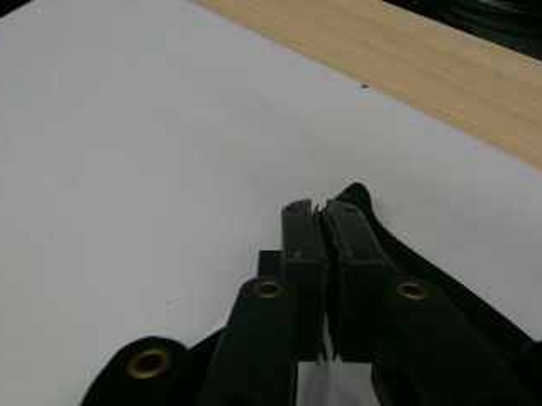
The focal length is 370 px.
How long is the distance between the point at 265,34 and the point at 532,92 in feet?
0.52

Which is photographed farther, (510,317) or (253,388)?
(510,317)

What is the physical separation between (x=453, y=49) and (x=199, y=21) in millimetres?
150

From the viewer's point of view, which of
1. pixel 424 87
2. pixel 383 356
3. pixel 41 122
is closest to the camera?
pixel 383 356

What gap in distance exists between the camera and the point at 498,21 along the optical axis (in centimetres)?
122.3

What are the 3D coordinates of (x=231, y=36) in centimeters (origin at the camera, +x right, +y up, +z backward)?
(-2.1, 9.0, -20.0)

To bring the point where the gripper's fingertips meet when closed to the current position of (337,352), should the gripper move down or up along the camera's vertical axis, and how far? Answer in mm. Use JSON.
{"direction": "down", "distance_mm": 25}

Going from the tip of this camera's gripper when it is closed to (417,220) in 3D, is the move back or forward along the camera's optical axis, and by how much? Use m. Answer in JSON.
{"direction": "forward", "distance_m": 0.023}

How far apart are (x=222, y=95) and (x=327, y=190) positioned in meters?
0.07

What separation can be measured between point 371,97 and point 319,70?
3.1cm

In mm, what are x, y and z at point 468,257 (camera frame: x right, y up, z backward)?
(69, -19, -126)

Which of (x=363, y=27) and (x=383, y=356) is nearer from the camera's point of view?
(x=383, y=356)

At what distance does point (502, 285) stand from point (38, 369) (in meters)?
0.15

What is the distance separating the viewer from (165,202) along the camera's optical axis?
0.485ft

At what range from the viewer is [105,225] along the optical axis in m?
0.14

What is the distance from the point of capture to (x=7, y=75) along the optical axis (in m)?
0.20

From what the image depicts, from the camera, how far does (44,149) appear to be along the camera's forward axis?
16.7cm

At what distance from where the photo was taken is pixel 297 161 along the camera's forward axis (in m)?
0.15

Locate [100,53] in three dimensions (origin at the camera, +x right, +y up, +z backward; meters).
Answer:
(-0.091, 0.081, -0.200)

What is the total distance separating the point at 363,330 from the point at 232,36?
0.18m

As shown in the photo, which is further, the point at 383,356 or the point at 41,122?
the point at 41,122

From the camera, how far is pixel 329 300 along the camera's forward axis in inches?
3.21

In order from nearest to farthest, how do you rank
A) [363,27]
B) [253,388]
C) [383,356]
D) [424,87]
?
[253,388]
[383,356]
[424,87]
[363,27]

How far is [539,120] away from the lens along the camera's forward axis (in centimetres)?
18.4

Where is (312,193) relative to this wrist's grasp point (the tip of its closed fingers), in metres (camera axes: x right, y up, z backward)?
(0.005, 0.010, -0.032)

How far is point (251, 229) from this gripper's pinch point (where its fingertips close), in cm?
3.3

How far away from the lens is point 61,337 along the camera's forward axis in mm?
123
